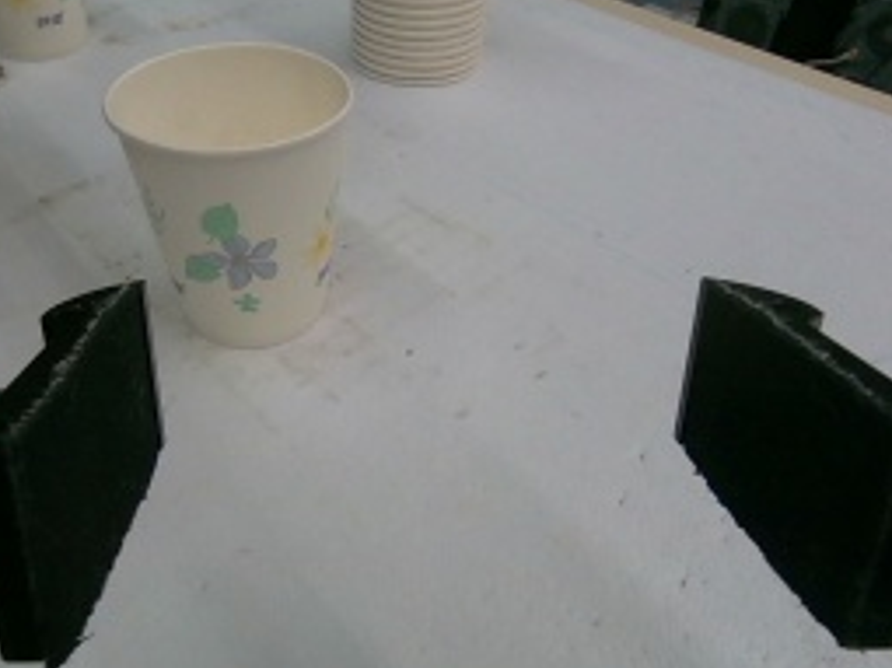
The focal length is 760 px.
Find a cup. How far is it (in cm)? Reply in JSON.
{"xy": [222, 113], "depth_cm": 25.4}
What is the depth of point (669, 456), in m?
0.231
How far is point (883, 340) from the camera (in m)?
0.267
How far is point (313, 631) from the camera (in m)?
0.192
